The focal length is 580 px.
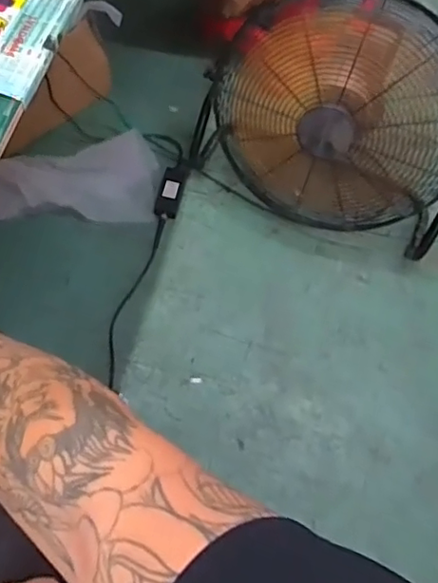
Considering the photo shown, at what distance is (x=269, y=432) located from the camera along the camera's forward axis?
1.259m

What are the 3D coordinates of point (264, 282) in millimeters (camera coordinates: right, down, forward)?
(101, -26, 1344)

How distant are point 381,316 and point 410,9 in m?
0.659

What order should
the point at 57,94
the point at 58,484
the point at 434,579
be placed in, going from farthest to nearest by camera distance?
the point at 57,94 > the point at 434,579 > the point at 58,484

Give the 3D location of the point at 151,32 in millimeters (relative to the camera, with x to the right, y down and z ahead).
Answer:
(-183, -707, 1479)

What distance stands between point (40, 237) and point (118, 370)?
365mm

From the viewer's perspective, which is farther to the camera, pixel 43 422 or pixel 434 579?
pixel 434 579

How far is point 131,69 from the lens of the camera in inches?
61.01

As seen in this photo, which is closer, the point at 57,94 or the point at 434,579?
the point at 434,579

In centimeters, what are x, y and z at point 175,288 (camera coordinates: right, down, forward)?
(-10.3, -1.1, 133.6)

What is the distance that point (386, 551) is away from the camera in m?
1.170

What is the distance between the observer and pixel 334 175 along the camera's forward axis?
113.1 cm

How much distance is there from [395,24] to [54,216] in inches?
33.65

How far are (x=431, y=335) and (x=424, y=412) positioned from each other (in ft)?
0.541

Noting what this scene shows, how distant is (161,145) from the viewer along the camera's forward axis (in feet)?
4.610

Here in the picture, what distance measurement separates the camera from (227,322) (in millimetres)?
1327

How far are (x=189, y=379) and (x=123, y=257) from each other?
0.313 m

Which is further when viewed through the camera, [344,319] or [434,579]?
[344,319]

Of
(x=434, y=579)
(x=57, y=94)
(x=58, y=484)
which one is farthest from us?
(x=57, y=94)

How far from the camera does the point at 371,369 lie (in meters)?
1.325

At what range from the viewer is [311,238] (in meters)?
1.368

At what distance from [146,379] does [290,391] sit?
303mm

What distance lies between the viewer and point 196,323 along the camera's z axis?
1318 millimetres
